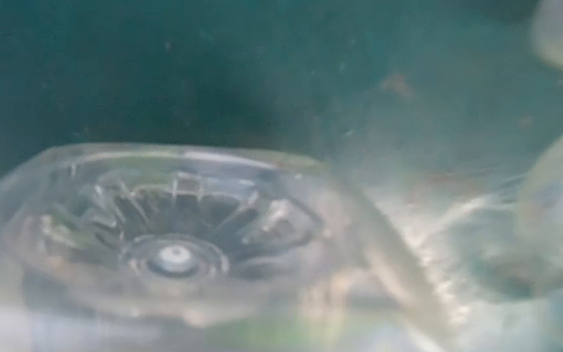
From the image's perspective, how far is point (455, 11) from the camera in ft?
0.312

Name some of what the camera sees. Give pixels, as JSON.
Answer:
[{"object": "clear bottle", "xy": [167, 327]}]

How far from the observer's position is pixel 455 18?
0.095 meters

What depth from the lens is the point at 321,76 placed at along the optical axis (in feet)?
0.307

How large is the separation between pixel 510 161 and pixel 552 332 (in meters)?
0.040

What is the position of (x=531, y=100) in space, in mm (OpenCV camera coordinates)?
(47, -13, 102)

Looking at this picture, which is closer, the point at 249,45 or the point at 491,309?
the point at 249,45

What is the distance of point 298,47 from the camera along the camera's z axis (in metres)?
0.091

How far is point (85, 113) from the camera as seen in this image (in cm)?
8.6

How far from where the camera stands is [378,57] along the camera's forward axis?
95mm

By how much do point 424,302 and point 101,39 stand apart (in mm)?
88

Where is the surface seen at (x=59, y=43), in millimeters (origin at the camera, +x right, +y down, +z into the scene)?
(-44, -25, 82)

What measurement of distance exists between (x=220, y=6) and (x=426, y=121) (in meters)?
0.046

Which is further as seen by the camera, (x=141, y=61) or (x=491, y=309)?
(x=491, y=309)

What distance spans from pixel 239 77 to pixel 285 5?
0.015 metres

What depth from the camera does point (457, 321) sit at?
0.364ft

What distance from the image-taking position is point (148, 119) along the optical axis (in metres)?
0.089
